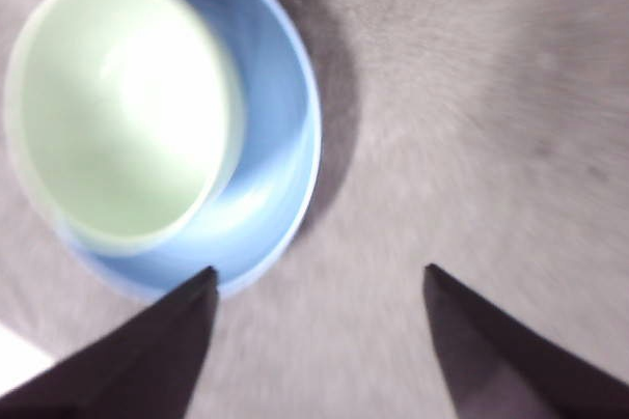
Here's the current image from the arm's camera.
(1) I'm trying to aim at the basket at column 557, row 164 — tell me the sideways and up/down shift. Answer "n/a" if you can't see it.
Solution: n/a
